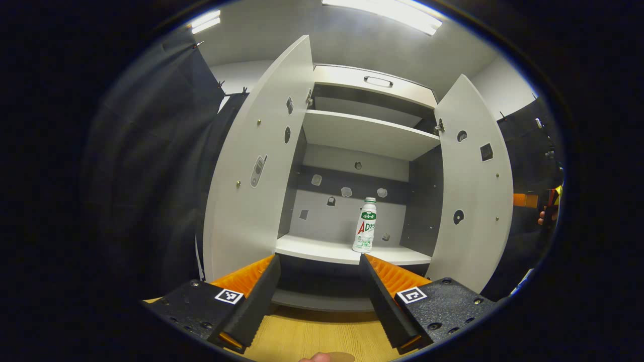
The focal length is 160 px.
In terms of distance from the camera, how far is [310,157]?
687mm

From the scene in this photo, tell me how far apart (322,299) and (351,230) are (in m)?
0.34

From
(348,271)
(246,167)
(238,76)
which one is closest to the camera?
(246,167)

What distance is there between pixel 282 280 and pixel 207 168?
2.574ft

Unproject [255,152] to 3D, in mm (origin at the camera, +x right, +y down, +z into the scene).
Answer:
(-89, -49, 204)

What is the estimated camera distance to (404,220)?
63.1 cm

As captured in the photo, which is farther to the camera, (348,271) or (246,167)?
(348,271)

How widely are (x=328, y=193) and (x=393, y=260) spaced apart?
391 millimetres

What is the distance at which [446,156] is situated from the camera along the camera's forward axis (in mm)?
385

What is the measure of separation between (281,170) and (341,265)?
54.8 centimetres

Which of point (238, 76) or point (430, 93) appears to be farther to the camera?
point (238, 76)

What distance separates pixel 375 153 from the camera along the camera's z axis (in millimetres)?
674

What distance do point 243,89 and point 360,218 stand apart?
52.84 inches

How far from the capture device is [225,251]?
151 millimetres

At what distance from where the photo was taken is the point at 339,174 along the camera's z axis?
0.68 meters

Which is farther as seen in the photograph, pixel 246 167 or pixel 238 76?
pixel 238 76

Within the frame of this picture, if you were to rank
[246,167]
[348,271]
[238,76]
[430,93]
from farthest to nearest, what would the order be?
[238,76] > [348,271] > [430,93] > [246,167]

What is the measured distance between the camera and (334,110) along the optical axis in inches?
25.08

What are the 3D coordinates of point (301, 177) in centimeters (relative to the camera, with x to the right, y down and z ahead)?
(-8.2, -2.8, 67.1)

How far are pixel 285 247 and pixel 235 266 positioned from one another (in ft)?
0.74

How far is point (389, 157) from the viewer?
687 millimetres

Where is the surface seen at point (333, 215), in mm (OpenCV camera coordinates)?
(53, 149, 649)

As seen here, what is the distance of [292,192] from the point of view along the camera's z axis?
1.853 feet
